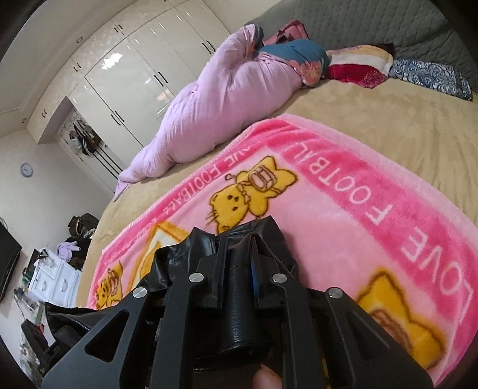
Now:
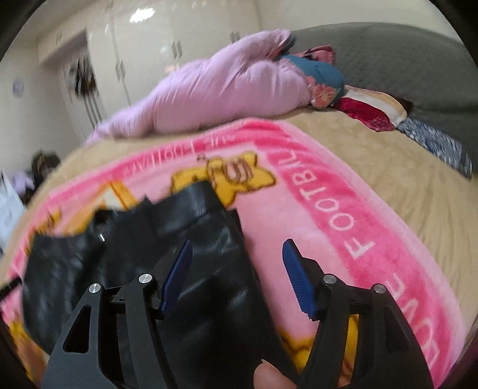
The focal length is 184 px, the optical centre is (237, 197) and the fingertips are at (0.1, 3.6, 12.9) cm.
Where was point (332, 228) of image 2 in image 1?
[353, 203]
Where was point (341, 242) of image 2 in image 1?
[362, 214]
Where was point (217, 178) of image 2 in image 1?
[248, 191]
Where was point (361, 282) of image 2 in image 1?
[387, 243]
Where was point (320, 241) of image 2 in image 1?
[345, 219]
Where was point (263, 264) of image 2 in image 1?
[303, 253]
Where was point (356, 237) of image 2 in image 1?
[375, 205]
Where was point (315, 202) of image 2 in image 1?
[334, 185]
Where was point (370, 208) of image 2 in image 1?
[382, 173]
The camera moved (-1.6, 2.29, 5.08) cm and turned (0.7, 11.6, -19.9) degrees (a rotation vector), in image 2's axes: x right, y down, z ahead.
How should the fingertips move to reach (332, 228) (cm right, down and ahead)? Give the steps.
Match in image 1: (353, 203)
Lens distortion: too large to triangulate
Depth by eye: about 22.4 cm
Right of the camera: about 12.9 cm
Down from the camera: about 4.2 cm
From the fingertips = (right, down, depth) - fingertips = (12.9, 4.2, 22.4) - (0.1, 3.6, 12.9) = (12.8, 0.6, 9.5) cm
Between the fingers? no
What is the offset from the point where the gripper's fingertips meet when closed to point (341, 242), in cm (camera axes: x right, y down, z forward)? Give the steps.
Match in image 1: (362, 214)
Lens distortion: too large to triangulate
Depth by eye: about 20.3 cm
Right of the camera: about 13.3 cm
Down from the camera: about 5.8 cm
From the fingertips = (right, down, depth) - fingertips = (13.3, 5.8, 20.3) - (0.1, 3.6, 12.9) = (13.2, 2.2, 7.4) cm
Between the fingers? no
